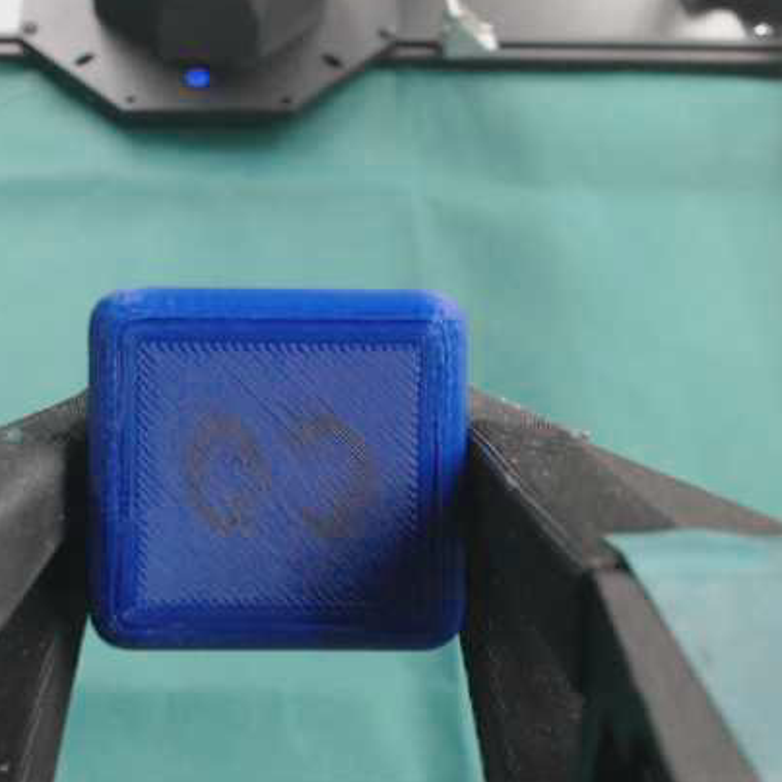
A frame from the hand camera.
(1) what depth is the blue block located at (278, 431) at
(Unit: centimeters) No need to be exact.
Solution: 14
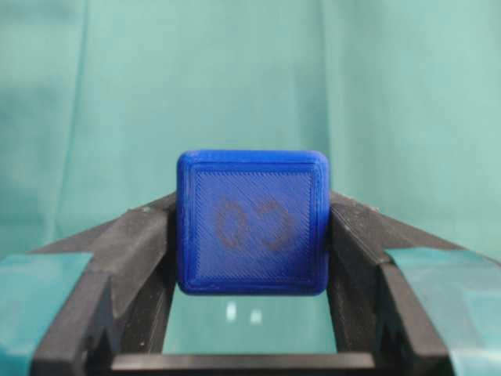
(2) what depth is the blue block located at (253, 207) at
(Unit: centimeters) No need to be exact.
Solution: 14
